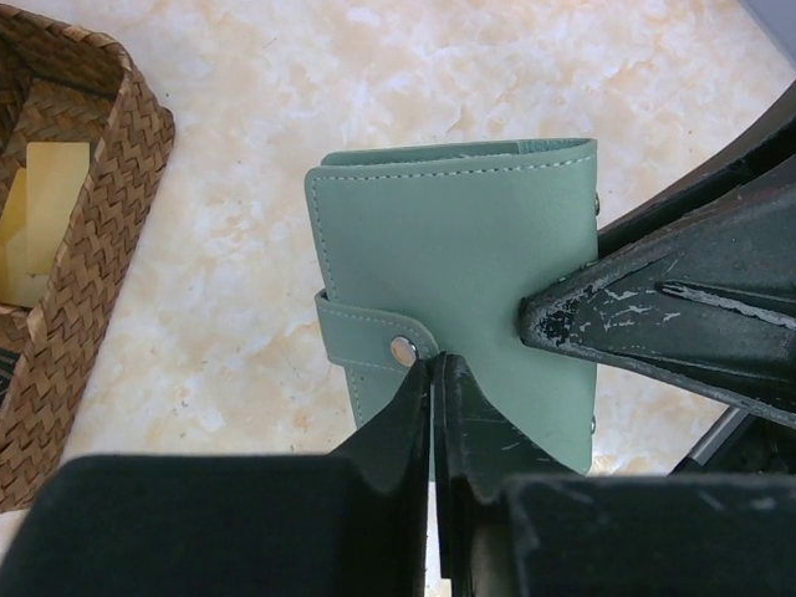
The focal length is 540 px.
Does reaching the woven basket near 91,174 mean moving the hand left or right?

Looks like left.

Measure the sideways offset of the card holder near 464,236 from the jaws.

Roughly 0.006 m to the right for the card holder near 464,236.

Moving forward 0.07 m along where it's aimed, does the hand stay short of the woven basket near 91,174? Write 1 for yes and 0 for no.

1

